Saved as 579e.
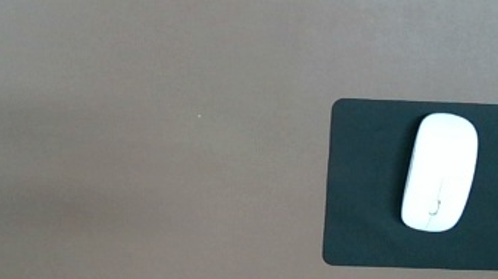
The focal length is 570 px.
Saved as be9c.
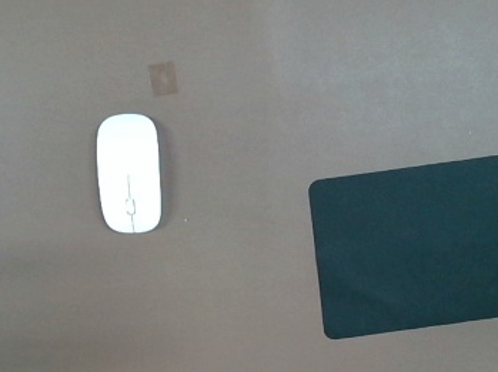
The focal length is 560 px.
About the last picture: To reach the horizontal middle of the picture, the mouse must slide right.
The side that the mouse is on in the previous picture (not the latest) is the right.
